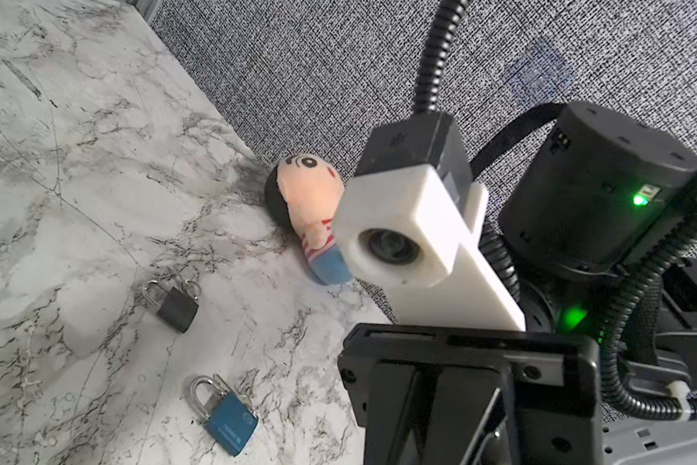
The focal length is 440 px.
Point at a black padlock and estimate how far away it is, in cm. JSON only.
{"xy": [177, 304], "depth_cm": 37.9}
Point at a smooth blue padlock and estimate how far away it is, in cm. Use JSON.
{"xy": [230, 421], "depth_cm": 34.5}
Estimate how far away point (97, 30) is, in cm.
55.4
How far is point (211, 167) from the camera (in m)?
0.564
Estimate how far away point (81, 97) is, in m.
0.458
